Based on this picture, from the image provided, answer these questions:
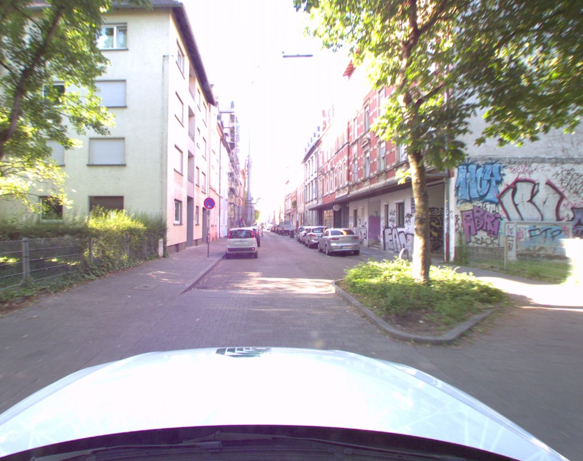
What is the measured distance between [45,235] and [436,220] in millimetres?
16557

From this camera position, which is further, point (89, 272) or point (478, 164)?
point (478, 164)

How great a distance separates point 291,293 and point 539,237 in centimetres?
1105

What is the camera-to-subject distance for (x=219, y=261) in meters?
15.2

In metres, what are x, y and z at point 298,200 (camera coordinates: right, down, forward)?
(0.82, -5.82, 67.44)

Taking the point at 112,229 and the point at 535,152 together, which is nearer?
the point at 112,229

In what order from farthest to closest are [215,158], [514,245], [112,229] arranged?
[215,158], [514,245], [112,229]

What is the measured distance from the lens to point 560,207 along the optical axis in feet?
48.9

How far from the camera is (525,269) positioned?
11674mm

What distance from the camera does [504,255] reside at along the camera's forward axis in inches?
579

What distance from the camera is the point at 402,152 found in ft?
24.9

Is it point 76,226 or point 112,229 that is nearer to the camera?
point 76,226

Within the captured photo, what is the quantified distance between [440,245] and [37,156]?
675 inches

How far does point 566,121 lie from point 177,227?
1524cm

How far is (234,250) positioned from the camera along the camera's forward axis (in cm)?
1662

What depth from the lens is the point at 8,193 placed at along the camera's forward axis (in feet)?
38.5

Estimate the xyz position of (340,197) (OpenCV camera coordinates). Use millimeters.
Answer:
(4201, -2993, 32345)

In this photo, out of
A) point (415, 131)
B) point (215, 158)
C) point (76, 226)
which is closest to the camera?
point (415, 131)

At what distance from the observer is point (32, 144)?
674 centimetres

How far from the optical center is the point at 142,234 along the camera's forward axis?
11983 mm

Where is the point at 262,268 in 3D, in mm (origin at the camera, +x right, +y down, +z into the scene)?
(-1182, 1395, 12718)

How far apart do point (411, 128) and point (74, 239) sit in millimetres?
7892

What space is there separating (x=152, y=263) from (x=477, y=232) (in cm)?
1260
